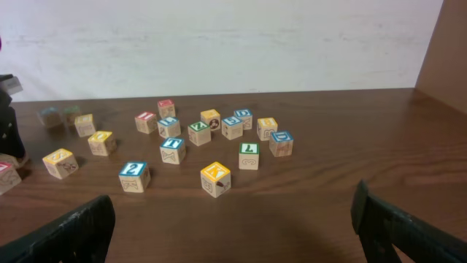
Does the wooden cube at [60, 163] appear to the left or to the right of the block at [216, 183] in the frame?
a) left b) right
a
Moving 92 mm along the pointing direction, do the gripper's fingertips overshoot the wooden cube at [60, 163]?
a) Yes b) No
b
